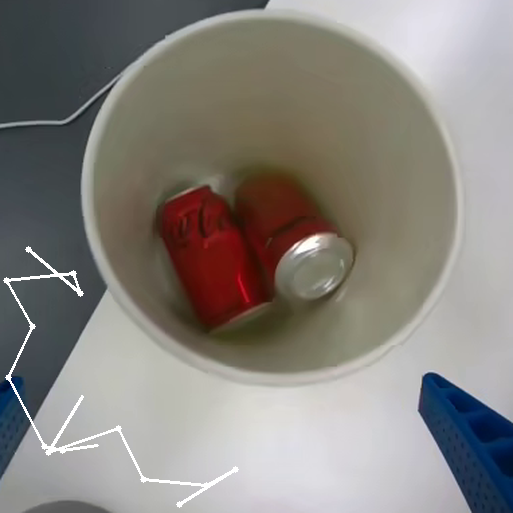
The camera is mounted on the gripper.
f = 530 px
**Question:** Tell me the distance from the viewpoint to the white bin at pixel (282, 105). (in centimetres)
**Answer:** about 37 centimetres

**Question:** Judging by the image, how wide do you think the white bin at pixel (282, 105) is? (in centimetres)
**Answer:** about 20 centimetres

